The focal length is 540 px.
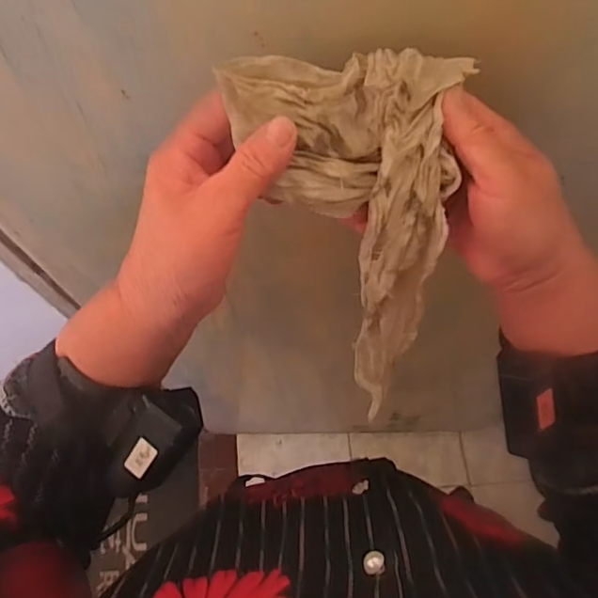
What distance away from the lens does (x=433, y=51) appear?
0.325 meters

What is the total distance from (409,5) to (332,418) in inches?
45.54

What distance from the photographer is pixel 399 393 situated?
1.277 metres

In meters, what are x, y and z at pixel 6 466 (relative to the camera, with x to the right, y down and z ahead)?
(-0.163, 0.094, 0.301)

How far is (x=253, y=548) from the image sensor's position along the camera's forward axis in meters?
0.309

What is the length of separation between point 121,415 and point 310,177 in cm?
16.8

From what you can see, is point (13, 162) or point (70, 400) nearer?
point (70, 400)

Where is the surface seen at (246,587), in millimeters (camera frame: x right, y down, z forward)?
(-27, 149, 278)

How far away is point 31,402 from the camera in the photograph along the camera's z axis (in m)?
0.292

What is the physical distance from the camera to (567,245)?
29.6 centimetres

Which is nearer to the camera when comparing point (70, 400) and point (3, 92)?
point (70, 400)

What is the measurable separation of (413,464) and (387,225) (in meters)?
1.272

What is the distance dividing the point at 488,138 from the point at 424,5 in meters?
0.083

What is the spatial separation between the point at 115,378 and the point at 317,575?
147 millimetres

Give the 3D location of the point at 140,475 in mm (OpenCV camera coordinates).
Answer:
(-88, 98, 299)

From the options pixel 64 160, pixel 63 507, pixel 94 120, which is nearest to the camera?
pixel 63 507

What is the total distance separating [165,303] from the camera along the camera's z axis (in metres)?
0.276

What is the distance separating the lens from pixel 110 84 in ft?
1.121

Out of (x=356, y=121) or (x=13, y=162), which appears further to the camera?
(x=13, y=162)

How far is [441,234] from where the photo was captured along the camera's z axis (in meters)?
0.303

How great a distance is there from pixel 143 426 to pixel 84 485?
0.066m

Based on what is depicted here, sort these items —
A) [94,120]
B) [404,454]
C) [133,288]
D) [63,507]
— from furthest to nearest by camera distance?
[404,454], [94,120], [63,507], [133,288]

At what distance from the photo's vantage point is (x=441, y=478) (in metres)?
1.440
